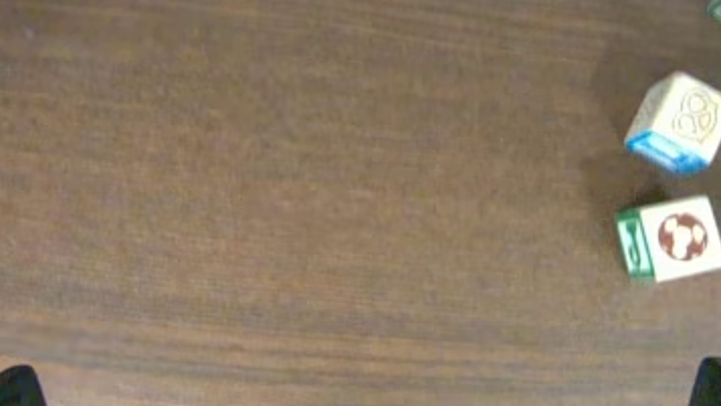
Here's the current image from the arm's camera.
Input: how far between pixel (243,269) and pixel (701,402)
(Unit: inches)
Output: around 9.1 inches
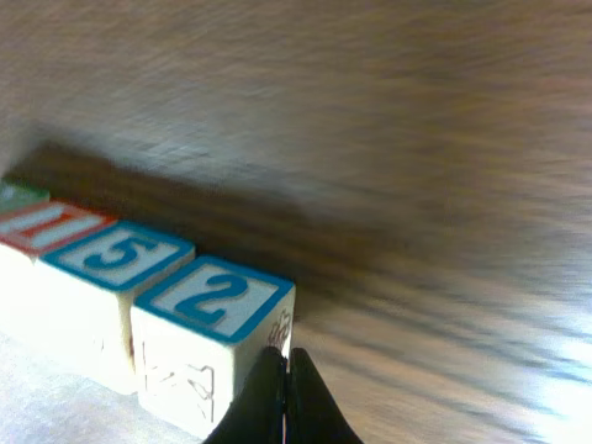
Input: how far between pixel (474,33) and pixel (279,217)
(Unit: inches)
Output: around 2.2 inches
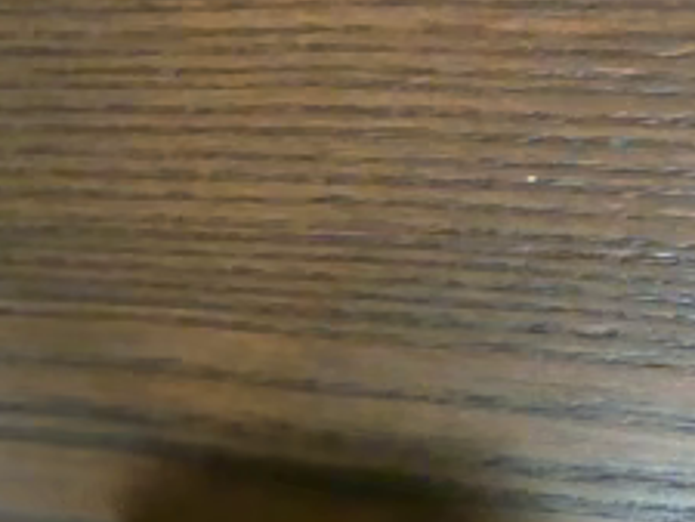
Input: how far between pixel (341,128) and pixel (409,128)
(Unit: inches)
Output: around 0.3 inches
